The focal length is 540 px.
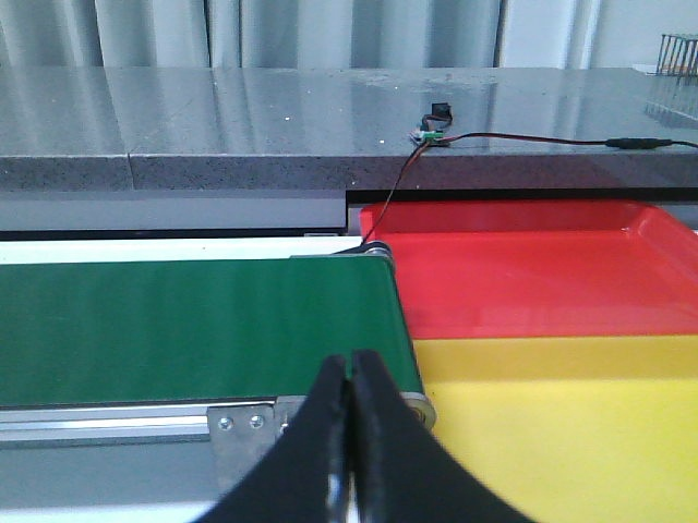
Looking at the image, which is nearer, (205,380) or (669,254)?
(205,380)

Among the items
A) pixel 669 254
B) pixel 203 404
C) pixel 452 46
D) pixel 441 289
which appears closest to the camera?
pixel 203 404

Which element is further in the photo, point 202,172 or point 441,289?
point 202,172

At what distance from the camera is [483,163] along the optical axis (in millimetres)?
558

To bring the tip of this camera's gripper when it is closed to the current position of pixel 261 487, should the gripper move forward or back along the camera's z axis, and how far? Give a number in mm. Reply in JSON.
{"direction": "back", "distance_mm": 48}

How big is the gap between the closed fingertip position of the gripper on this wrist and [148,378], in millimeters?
202

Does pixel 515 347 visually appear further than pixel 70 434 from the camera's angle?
Yes

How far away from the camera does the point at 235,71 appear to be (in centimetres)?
103.0

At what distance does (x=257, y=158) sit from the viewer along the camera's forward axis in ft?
1.801

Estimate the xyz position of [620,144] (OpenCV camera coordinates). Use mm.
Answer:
(289, -110, 570)

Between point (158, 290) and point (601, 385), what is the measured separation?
1.019 feet

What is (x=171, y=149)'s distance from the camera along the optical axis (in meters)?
0.563

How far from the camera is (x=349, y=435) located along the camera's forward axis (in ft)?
0.291

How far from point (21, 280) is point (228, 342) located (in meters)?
0.171

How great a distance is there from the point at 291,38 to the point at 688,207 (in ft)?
2.727

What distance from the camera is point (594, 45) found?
1118mm

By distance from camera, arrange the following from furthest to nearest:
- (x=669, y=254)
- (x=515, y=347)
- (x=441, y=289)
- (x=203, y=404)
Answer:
(x=669, y=254)
(x=441, y=289)
(x=515, y=347)
(x=203, y=404)

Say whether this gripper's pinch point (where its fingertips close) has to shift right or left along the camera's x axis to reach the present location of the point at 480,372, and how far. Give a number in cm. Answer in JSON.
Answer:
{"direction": "right", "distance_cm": 9.2}

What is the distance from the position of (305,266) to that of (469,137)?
30.9 centimetres

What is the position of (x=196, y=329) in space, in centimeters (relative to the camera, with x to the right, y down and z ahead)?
(-8.9, 4.8, 32.3)

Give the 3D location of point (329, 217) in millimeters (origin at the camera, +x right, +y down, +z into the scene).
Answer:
(-17, -36, 600)

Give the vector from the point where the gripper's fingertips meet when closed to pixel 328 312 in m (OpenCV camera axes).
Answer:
(-0.013, 0.008, 0.222)

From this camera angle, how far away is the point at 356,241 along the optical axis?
591mm

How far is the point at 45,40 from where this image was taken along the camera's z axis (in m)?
1.120

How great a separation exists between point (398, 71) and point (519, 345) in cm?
79.5

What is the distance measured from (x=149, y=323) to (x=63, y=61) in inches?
40.76

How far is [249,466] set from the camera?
28.3 centimetres
